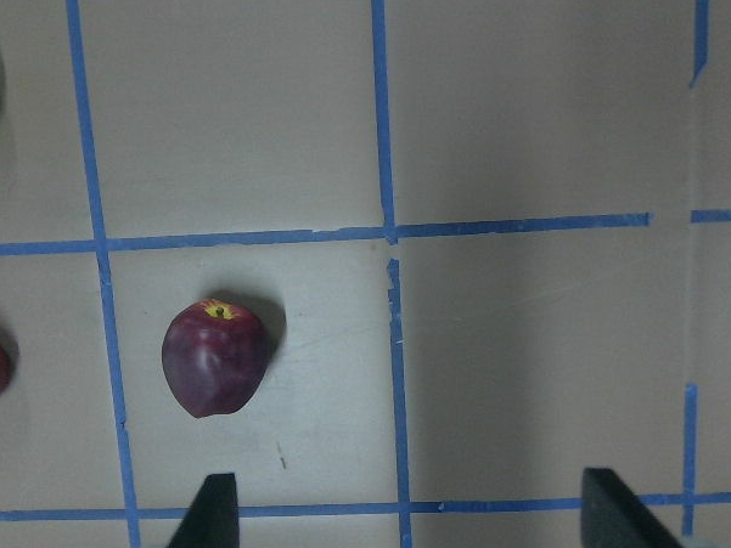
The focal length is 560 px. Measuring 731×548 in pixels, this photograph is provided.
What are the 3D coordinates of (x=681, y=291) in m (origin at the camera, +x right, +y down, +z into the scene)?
(0.247, 0.013, 0.439)

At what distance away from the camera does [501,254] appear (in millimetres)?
439

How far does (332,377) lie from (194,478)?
5.96 inches

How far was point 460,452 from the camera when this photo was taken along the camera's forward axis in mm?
468

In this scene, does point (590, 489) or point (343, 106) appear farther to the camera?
point (343, 106)

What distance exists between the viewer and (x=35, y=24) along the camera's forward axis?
0.421 m

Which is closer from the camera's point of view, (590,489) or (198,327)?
(590,489)

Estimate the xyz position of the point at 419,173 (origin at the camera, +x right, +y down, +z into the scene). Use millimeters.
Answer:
(41, -77, 432)

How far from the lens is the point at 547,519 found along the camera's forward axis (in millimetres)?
476

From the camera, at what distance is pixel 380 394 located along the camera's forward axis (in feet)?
1.517

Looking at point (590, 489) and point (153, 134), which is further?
point (153, 134)

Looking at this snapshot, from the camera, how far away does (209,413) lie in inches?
16.50

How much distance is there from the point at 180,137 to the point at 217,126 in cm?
3.0

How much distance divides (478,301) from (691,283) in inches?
6.50

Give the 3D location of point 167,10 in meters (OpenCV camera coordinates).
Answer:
(-0.147, -0.196, 0.417)

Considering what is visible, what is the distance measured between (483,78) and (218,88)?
0.199m

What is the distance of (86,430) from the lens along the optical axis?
1.561 ft

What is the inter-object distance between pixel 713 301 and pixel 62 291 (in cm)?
51.9

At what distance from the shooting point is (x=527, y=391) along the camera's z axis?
1.501 ft

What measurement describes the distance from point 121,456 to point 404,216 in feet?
1.033

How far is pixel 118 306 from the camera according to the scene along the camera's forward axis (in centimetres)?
45.7
